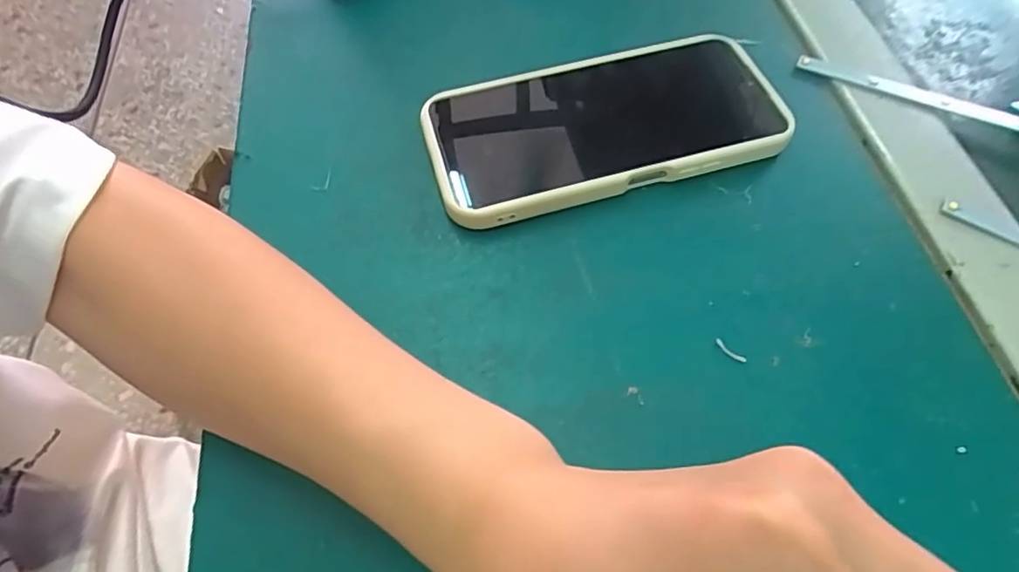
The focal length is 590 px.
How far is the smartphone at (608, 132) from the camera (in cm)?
28.0
